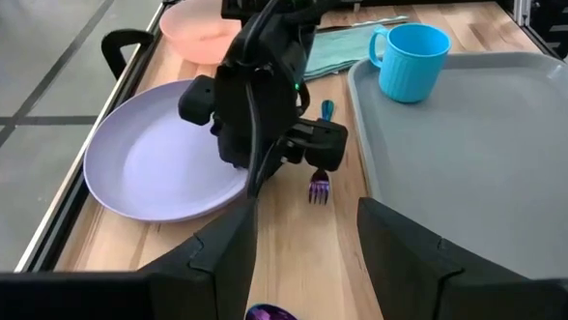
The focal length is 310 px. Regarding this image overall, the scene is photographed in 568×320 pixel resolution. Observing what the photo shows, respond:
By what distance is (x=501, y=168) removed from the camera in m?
0.401

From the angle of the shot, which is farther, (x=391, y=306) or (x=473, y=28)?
(x=473, y=28)

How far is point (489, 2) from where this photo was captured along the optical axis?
0.692 meters

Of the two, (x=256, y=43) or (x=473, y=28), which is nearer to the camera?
(x=256, y=43)

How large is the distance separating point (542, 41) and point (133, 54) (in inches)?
30.41

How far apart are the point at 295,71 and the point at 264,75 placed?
0.089 feet

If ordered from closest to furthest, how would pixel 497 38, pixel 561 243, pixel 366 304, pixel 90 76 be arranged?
pixel 366 304
pixel 561 243
pixel 497 38
pixel 90 76

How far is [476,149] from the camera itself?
42.4 centimetres

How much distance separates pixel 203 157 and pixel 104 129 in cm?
14.8

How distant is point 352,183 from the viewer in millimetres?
401

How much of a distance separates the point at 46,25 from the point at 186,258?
333.1 centimetres

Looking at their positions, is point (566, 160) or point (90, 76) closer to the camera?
point (566, 160)

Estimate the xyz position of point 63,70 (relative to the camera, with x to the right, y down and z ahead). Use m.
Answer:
(-1.497, -0.609, 2.098)

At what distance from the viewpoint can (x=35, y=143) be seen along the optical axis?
5.418ft

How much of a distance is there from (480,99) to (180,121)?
473 mm

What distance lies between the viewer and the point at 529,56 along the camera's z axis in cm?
52.3

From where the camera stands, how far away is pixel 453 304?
2.22 inches

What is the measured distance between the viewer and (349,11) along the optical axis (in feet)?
2.274

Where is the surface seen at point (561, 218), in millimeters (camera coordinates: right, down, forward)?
(318, 67, 353)

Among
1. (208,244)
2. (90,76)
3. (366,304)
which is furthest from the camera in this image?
(90,76)

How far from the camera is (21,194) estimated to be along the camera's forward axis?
1439 millimetres

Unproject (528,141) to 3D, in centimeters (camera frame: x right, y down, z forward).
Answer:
(34.0, -2.5, 42.9)

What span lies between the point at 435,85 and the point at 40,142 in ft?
6.327
